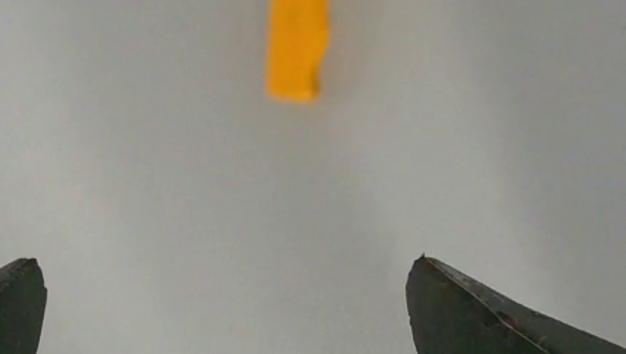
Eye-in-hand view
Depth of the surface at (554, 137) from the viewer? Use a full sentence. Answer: Seen from the camera, the surface at (554, 137) lies at a depth of 10.1 inches.
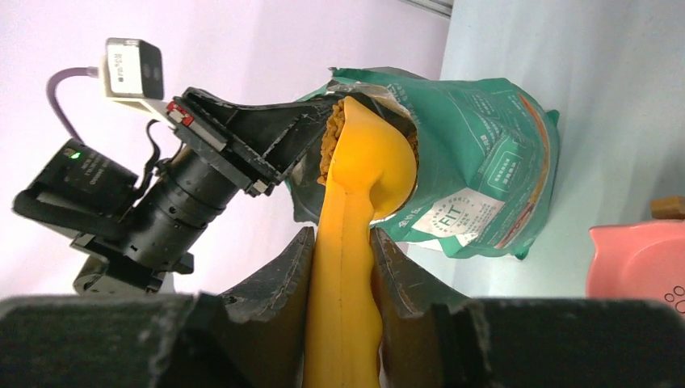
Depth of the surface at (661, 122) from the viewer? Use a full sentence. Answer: Seen from the camera, the surface at (661, 122) lies at a depth of 13.5 inches.
